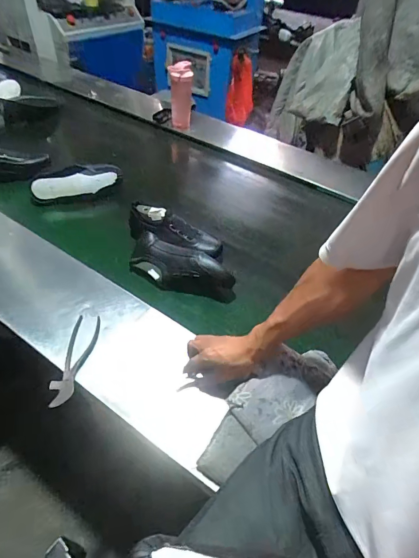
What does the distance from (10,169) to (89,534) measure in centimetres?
126.8

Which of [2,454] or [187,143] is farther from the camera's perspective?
[187,143]

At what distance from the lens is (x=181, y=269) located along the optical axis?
0.837 meters

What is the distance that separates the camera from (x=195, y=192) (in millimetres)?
1284

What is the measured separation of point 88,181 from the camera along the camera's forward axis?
1.084 metres

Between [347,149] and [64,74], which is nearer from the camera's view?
[347,149]

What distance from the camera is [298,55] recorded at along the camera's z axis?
1.737m

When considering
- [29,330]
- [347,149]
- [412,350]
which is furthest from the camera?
[347,149]

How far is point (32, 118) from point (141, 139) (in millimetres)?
436

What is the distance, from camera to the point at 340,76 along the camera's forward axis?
1.480 meters

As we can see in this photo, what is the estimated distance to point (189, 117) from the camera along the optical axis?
1.560 meters

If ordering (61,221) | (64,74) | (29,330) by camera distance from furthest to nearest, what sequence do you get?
(64,74), (61,221), (29,330)

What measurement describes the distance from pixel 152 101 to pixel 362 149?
1.305 m

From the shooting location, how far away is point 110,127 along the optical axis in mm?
1455

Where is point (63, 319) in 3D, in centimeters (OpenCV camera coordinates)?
(-31.8, 8.8, 74.6)

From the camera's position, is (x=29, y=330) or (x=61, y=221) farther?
(x=61, y=221)

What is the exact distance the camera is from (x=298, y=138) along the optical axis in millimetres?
1634

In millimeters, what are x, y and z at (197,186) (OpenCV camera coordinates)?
(-44, -352, 1294)

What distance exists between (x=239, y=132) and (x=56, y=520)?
5.533 feet

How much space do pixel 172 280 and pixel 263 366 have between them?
33.4 centimetres

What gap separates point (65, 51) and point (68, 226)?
61.92 inches

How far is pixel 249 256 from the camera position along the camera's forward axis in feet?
3.261

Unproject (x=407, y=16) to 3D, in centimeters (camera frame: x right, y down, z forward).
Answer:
(75.6, -100.4, 130.7)
